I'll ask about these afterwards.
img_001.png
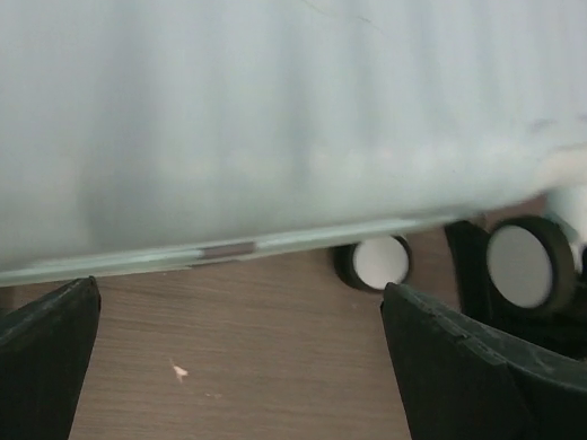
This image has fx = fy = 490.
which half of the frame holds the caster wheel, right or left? Right
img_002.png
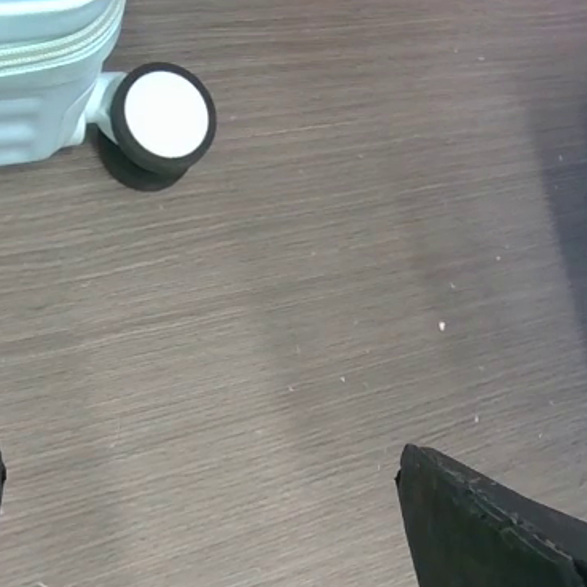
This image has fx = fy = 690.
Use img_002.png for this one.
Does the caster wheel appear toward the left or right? Left
